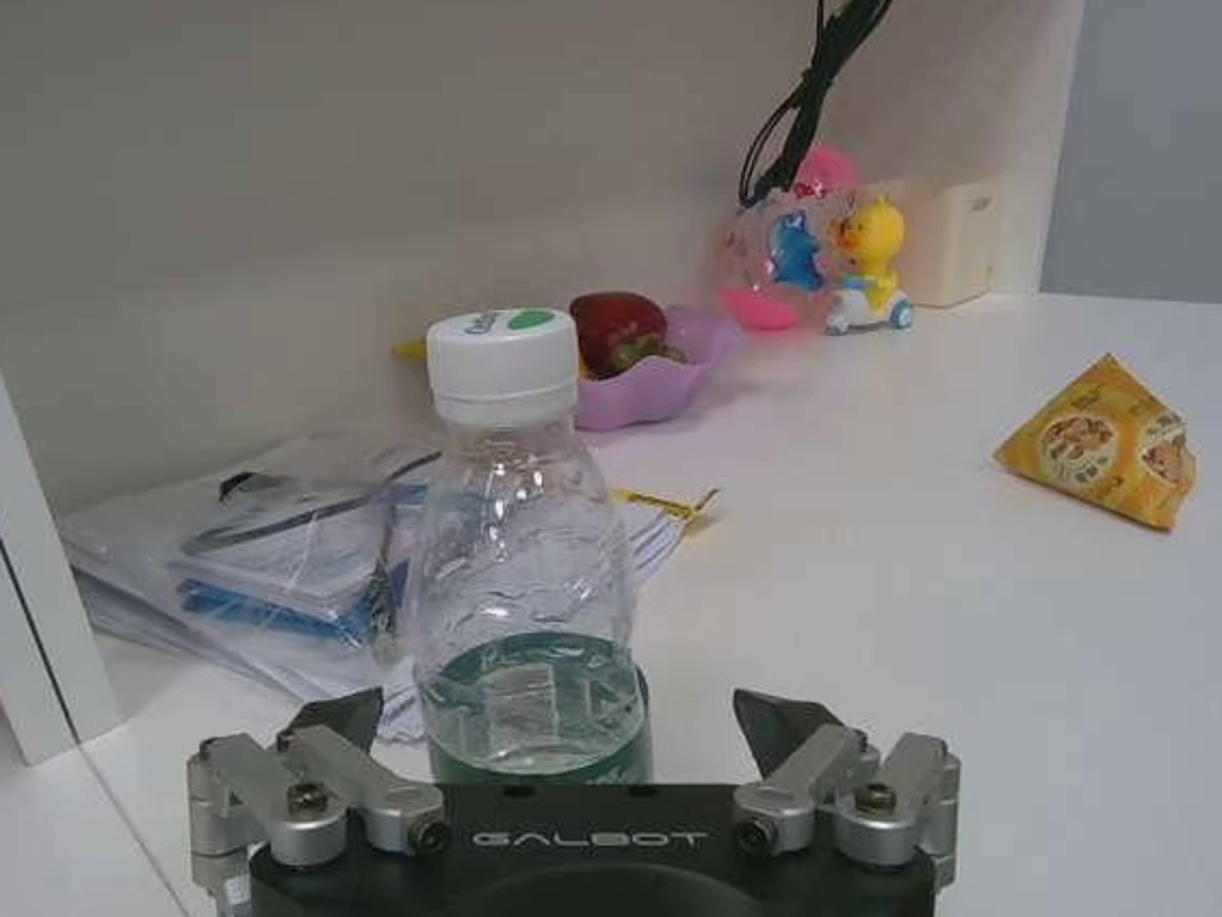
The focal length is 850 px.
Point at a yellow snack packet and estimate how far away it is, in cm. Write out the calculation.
Location: (1099, 441)
Opposite edges: (1079, 499), (1141, 382)
Apparent size = sqrt((1141 - 1079)**2 + (499 - 382)**2) = 132 px
Physical size ~ 6.6 cm
Distance from the camera = focal length * physical size / apparent size = 850 * 6.6 / 132 = 42.5 cm
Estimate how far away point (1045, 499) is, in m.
0.469
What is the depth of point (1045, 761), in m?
0.289
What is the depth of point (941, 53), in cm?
88.7
